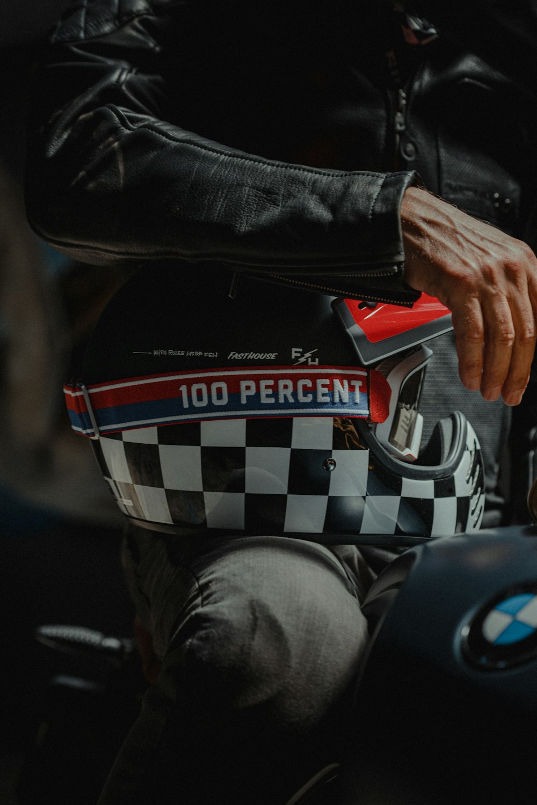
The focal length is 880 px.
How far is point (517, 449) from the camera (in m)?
0.933
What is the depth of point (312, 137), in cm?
79.0
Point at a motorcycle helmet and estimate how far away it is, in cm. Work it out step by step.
Location: (264, 418)
Opposite edges: (87, 353), (483, 498)
Size in the image = √((483 − 87)² + (498 − 353)²) = 422 px
Real size ≈ 34.0 cm
Distance = focal length × real size / size in the image = 880 × 34.0 / 422 = 70.9 cm
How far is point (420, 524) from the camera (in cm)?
72.0
